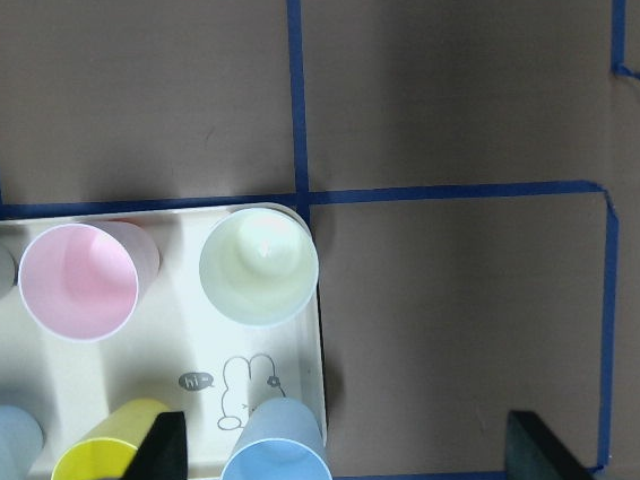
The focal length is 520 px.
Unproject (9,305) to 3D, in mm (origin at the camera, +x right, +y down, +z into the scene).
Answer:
(-248, 52, 414)

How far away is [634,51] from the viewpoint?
391mm

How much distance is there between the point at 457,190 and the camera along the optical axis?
40.6 cm

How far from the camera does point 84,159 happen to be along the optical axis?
0.399 meters

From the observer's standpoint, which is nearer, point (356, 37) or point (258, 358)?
point (356, 37)

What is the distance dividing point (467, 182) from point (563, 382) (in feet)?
0.601

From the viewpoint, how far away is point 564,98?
1.298 feet

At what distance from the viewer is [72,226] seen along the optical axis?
329 mm

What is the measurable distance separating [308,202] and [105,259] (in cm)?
16.3

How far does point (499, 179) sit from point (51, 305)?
33.5cm

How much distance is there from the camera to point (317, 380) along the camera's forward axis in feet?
1.399

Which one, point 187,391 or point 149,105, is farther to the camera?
point 187,391

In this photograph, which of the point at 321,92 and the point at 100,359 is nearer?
the point at 321,92

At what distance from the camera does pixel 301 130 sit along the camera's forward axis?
0.398 metres

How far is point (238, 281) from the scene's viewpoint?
1.289ft

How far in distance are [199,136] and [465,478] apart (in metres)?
0.355

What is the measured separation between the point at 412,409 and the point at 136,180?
0.944 feet

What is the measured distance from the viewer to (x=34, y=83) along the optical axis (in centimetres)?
39.0

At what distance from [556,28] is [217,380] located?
37.6 centimetres

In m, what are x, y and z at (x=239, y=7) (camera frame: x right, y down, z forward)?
(-0.059, -0.171, 0.383)

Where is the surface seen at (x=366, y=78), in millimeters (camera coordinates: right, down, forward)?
(35, -121, 392)
